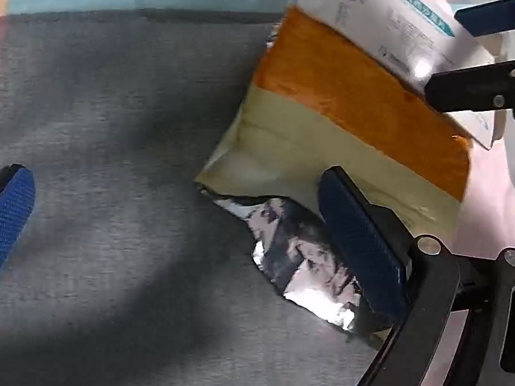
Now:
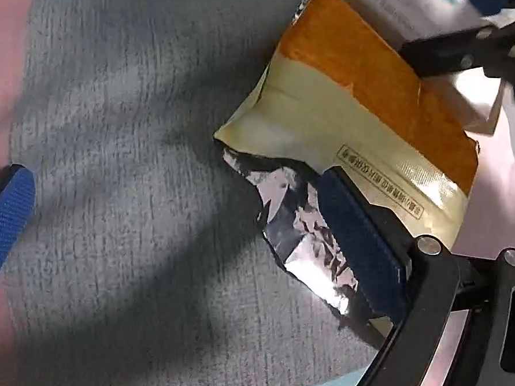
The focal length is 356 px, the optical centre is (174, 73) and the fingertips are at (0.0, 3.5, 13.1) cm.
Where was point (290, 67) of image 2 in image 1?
[267, 99]
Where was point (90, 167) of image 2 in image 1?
[62, 207]
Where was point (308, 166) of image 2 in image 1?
[295, 200]
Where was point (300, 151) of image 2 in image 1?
[285, 187]
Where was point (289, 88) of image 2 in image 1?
[268, 122]
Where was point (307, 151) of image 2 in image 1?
[293, 187]
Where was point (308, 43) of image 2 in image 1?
[285, 69]
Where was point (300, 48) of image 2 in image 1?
[277, 76]
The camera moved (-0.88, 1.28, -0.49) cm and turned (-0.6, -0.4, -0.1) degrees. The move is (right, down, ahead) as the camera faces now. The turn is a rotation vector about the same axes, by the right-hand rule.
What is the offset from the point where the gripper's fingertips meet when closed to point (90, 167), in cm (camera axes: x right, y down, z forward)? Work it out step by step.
Same point in image 1: (62, 207)
Lens distortion: too large to triangulate
Depth by eye: about 12.0 cm
Right of the camera: about -3.0 cm
Down from the camera: about 3.3 cm
Offset = (right, down, depth) - fingertips = (-3.0, 3.3, 12.0) - (0.0, 3.5, 13.1) = (-3.0, -0.2, -1.1) cm
Would closing now pinch that exact spot? maybe
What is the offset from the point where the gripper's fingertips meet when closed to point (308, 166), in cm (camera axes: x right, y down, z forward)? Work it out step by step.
Same point in image 1: (295, 200)
Lens distortion: too large to triangulate
Depth by eye: about 12.9 cm
Right of the camera: about 5.3 cm
Down from the camera: about 3.6 cm
Offset = (right, down, depth) - fingertips = (5.3, 3.6, 12.9) - (0.0, 3.5, 13.1) = (5.3, 0.1, -0.2) cm
Would closing now pinch that exact spot? no
